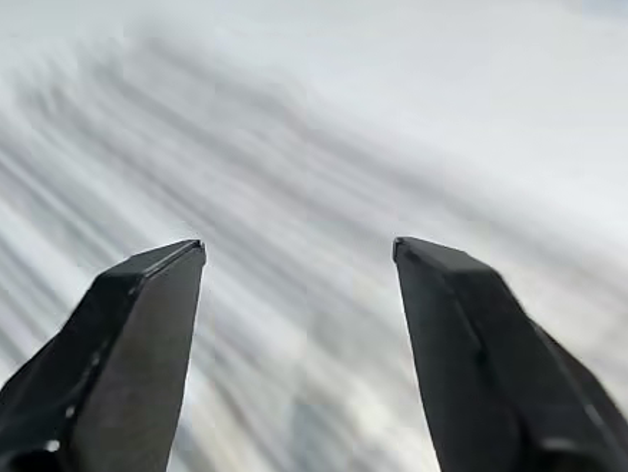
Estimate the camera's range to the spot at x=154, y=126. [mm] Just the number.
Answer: 245
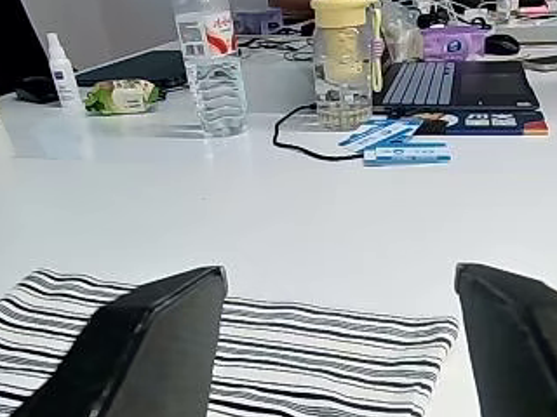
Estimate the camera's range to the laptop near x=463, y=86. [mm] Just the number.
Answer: 852
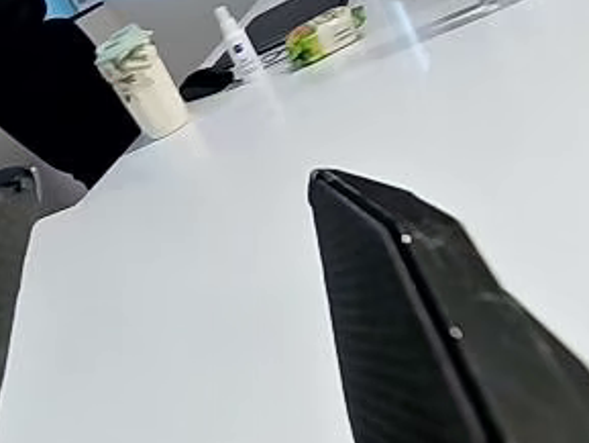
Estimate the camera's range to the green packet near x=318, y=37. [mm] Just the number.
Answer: 823
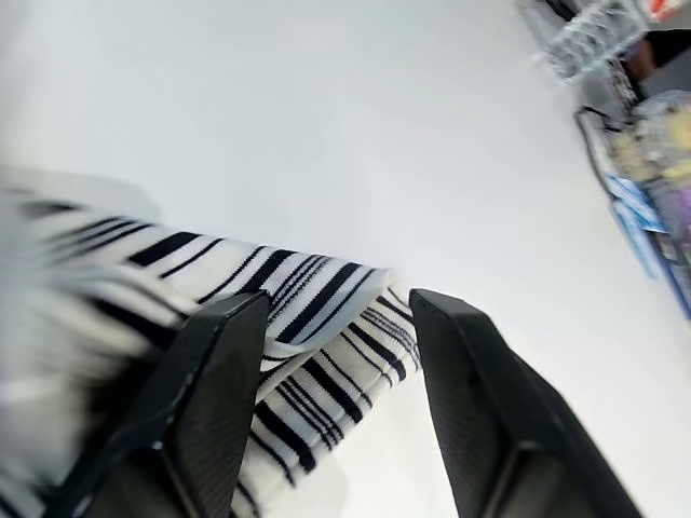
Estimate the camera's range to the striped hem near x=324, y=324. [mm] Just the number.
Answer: 117
